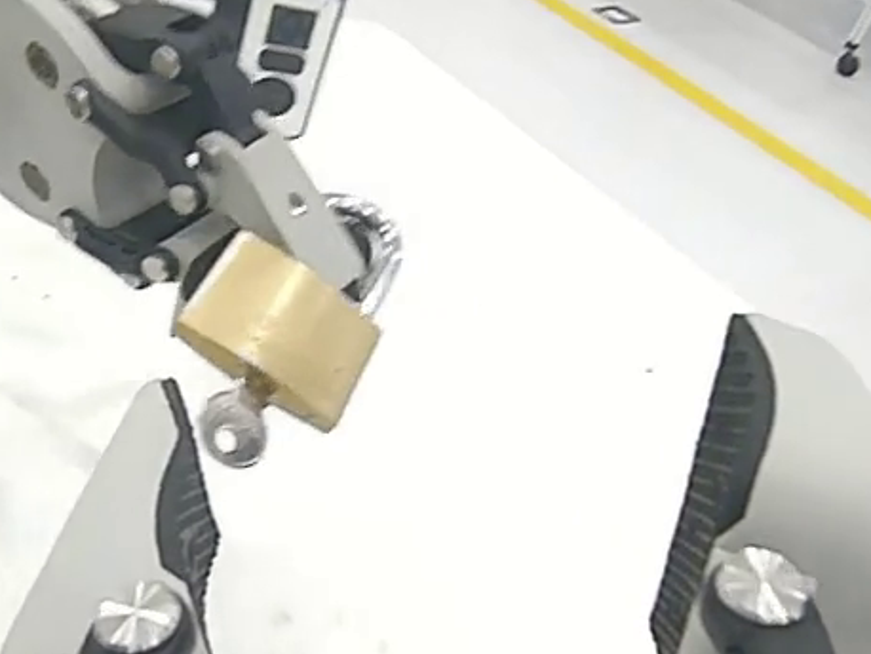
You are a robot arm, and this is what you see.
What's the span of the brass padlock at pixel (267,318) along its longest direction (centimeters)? 4.5 centimeters
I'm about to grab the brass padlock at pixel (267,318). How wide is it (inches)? 1.2 inches
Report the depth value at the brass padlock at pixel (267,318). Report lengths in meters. 0.210 meters
